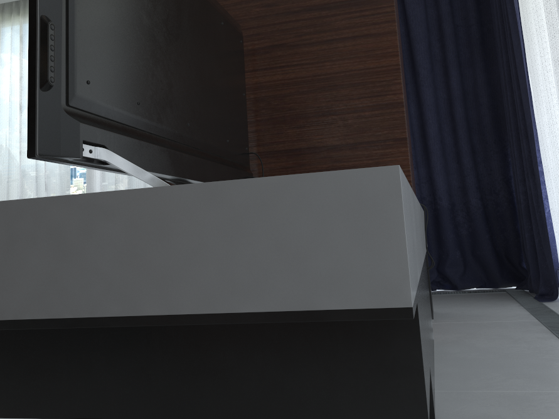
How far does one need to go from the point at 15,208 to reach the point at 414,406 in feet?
2.32

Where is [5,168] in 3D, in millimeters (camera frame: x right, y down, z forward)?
(-2321, -352, 4735)

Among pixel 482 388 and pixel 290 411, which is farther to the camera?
pixel 482 388

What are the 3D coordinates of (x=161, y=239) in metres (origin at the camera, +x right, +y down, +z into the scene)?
(-0.17, 0.04, 0.83)

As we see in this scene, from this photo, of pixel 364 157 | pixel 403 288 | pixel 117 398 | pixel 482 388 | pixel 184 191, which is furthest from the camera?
pixel 364 157

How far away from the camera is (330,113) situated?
2.22 metres

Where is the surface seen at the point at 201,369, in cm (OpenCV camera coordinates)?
(-13, 27, 100)

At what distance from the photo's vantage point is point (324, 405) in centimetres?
94

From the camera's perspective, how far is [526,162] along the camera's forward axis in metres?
3.12

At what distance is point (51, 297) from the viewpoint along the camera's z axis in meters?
0.88

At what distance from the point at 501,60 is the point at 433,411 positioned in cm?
269

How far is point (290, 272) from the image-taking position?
779mm

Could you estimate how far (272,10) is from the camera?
2.30 metres

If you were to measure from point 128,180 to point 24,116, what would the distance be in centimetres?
118

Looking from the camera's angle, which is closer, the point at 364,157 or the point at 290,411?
the point at 290,411

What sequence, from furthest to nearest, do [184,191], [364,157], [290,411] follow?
[364,157] > [290,411] > [184,191]

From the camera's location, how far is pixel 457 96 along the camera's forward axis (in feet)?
12.0

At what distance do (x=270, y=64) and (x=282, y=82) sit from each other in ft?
0.32

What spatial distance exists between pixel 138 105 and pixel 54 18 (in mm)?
310

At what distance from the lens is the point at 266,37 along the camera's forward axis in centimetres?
230

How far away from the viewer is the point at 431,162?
3687 millimetres

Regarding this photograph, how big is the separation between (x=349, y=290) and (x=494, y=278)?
3.11 metres

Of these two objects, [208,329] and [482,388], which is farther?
[482,388]
